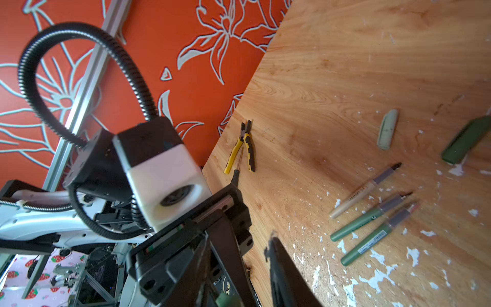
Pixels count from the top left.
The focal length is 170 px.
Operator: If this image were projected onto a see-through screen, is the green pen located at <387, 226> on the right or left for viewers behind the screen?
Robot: left
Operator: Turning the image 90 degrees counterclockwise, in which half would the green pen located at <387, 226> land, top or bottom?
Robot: top
